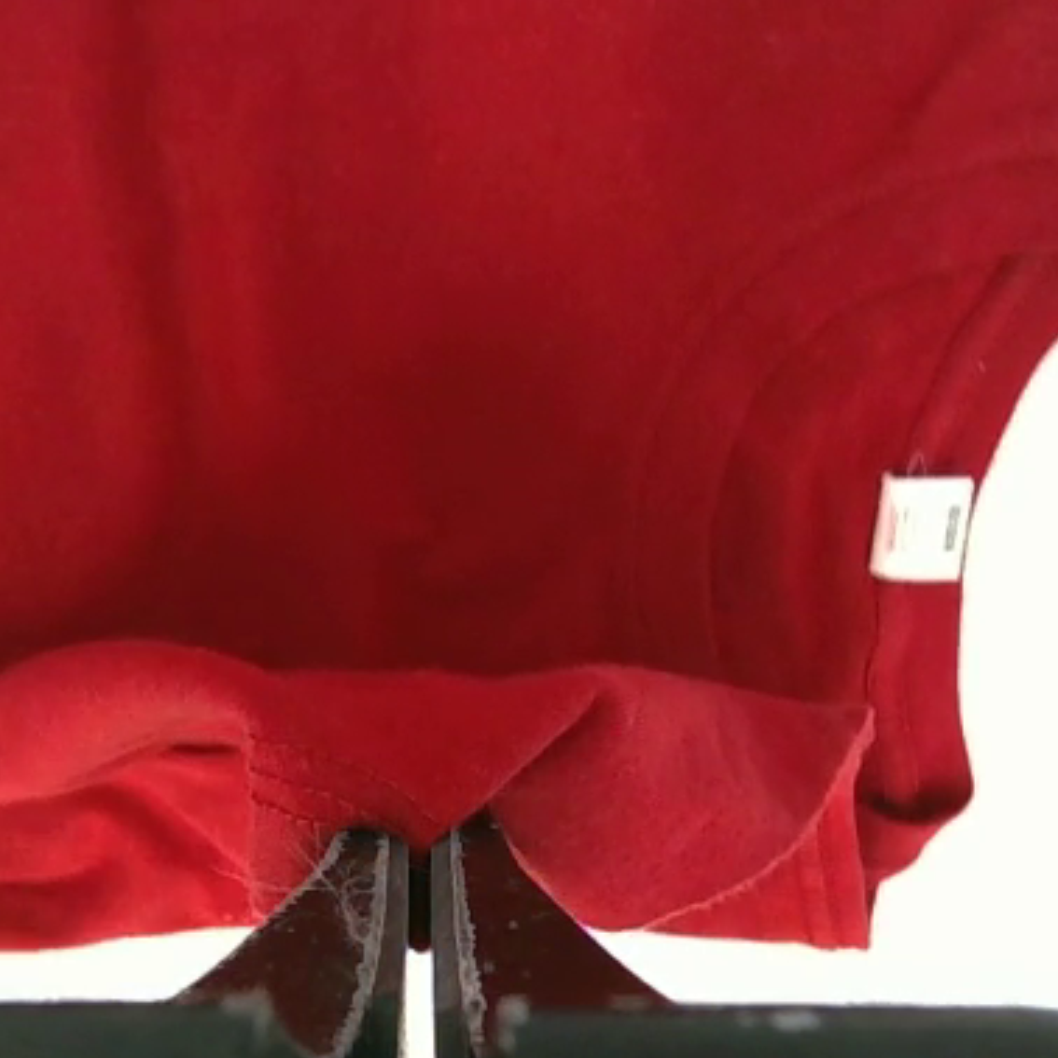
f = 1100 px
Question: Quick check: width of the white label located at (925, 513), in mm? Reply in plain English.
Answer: Best guess: 22 millimeters.

